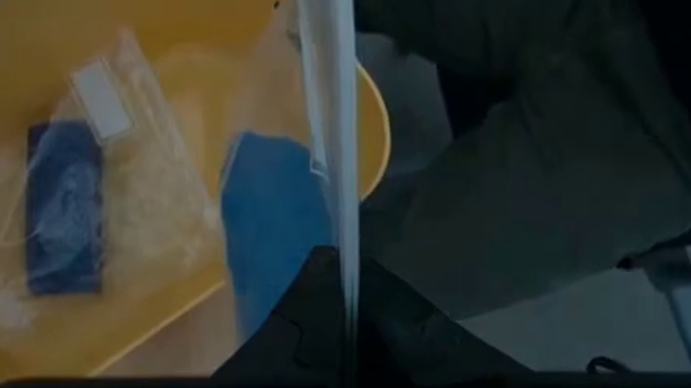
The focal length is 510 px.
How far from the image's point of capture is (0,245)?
31.2 centimetres

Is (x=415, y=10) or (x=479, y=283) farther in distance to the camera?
(x=415, y=10)

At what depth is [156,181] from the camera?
35.1 centimetres

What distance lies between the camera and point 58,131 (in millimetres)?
338

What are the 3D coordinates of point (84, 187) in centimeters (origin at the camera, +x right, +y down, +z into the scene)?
(-18.2, -0.4, 33.5)

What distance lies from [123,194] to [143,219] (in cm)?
2.3

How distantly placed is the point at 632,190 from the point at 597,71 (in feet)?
0.469

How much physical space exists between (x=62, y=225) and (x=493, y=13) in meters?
0.559

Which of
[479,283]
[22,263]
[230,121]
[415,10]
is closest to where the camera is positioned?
[22,263]

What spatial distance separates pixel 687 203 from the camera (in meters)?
0.628

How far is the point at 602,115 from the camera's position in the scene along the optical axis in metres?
0.619

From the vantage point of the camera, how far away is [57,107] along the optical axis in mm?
340

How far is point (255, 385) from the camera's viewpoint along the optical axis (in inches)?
1.39

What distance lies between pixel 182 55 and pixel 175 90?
2.9 centimetres

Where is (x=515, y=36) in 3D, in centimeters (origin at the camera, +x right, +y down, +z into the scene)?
(21.2, -19.8, 66.0)

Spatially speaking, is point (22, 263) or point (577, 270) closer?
point (22, 263)

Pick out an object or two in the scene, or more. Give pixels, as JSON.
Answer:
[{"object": "clear plastic bag", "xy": [19, 223]}, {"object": "bright blue bandage", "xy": [270, 223]}]

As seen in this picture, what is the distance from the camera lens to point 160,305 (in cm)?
32.3
